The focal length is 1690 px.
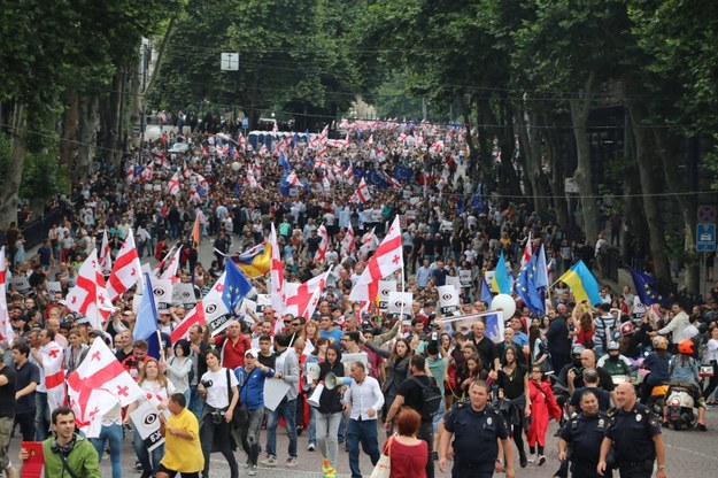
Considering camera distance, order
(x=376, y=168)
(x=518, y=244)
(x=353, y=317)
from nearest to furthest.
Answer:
(x=353, y=317) → (x=518, y=244) → (x=376, y=168)

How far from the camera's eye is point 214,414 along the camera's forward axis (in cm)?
1600

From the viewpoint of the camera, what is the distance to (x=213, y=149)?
7700 cm

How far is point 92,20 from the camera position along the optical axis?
29.5 metres

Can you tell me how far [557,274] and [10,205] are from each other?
544 inches

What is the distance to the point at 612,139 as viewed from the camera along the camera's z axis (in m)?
60.3

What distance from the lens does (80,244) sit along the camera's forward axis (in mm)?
39812

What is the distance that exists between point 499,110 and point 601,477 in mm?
48516

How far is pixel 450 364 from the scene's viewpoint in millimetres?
18500

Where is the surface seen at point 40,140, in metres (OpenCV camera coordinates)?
(-7.92, -2.44, 42.09)

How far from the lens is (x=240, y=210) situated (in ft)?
165

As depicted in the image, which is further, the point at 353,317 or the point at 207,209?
the point at 207,209

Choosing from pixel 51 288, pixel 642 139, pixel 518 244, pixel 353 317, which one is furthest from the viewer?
pixel 518 244

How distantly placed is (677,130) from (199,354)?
818 inches

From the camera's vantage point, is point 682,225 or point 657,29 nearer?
point 657,29

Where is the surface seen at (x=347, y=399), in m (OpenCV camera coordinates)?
(-0.11, 1.52, 16.06)

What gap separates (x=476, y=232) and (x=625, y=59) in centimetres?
1013

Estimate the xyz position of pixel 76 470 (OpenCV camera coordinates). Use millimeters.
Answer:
(-2017, 1652, 12070)

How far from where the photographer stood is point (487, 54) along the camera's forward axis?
4459cm

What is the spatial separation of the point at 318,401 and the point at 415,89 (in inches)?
1402

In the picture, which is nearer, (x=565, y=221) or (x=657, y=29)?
(x=657, y=29)

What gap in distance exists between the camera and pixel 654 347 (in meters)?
21.4

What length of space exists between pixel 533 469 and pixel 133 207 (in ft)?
111
